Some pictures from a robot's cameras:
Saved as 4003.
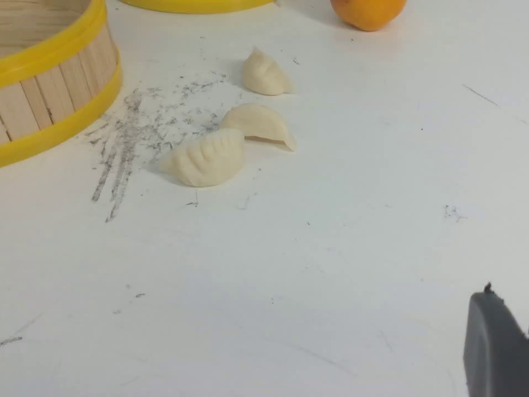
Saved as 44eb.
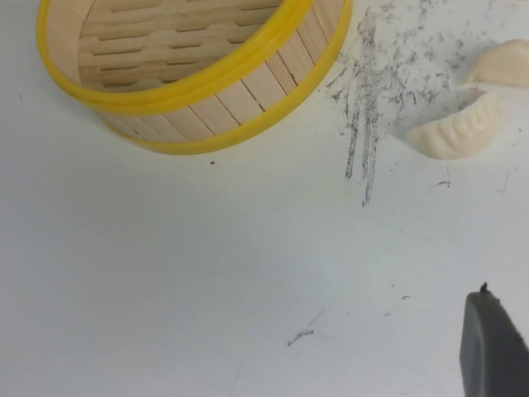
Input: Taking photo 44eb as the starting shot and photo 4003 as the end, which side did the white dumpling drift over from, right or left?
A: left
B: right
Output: B: right
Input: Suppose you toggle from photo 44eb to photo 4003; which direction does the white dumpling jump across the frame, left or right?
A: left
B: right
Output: A: left
